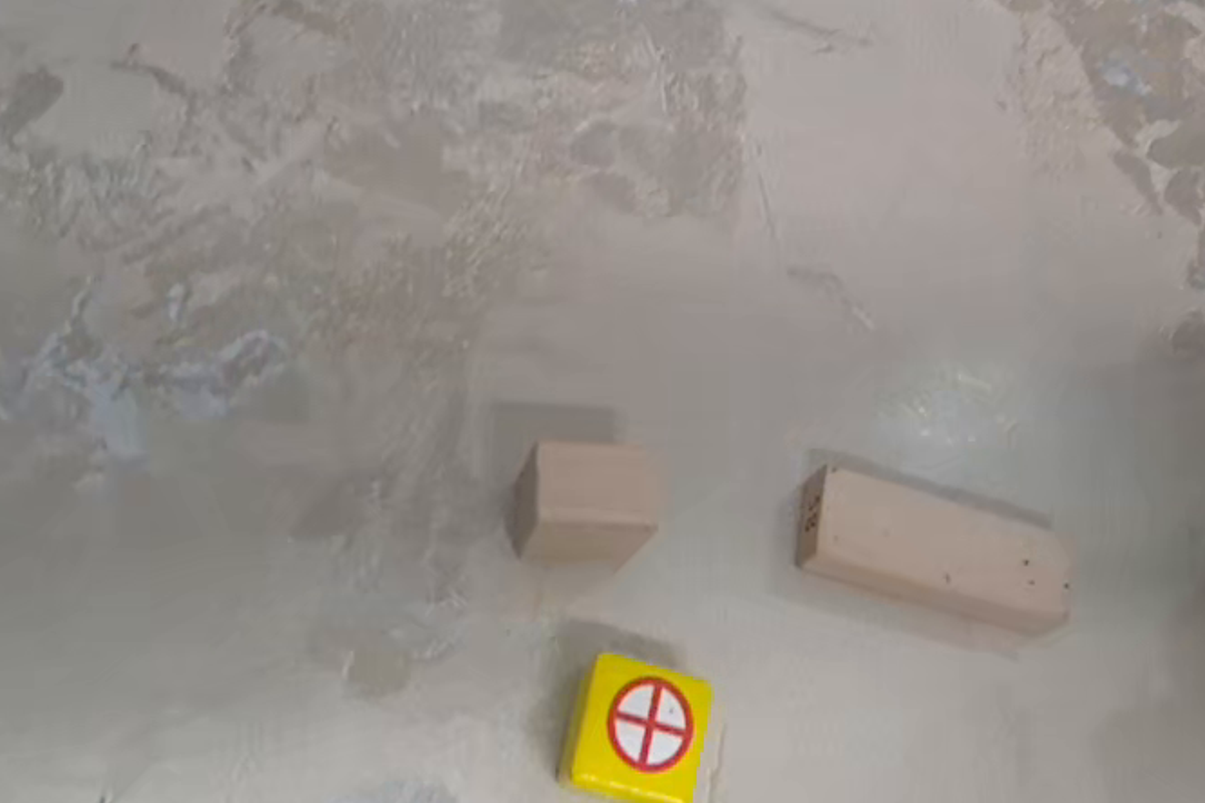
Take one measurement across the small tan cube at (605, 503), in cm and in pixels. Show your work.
Real size ≈ 3.5 cm
Edge pixels: (512, 499), (662, 506)
Size in pixels = √((662 − 512)² + (506 − 499)²) = 150 px
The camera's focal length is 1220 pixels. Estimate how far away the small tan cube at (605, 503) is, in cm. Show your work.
Distance from the camera = focal length × real size / size in pixels = 1220 × 3.5 / 150 = 28.5 cm
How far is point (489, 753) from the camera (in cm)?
29.2
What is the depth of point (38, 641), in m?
0.269
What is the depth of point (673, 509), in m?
0.322
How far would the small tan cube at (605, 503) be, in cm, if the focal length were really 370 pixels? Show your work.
Distance from the camera = focal length × real size / size in pixels = 370 × 3.5 / 150 = 8.6 cm
